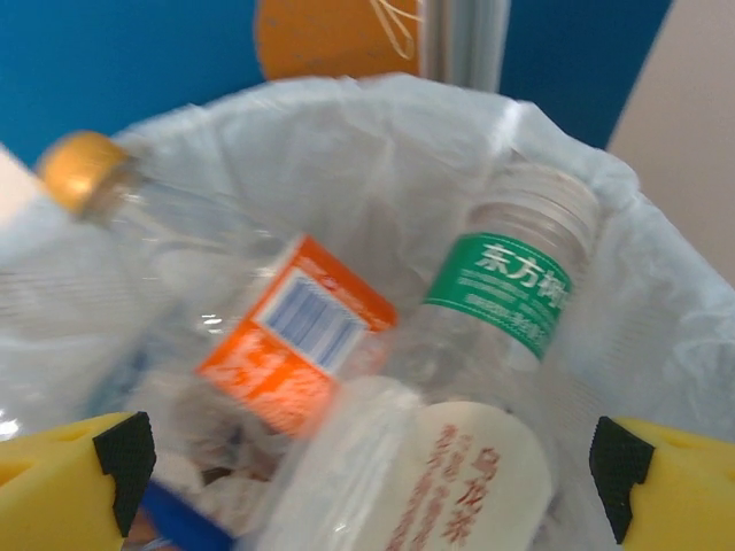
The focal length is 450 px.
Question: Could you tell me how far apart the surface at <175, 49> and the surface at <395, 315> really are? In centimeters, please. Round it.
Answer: 18 cm

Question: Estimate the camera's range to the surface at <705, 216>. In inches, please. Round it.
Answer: 9 in

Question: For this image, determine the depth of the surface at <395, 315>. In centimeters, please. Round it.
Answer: 18 cm

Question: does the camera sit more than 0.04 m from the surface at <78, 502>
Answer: yes

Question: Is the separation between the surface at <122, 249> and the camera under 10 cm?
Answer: no

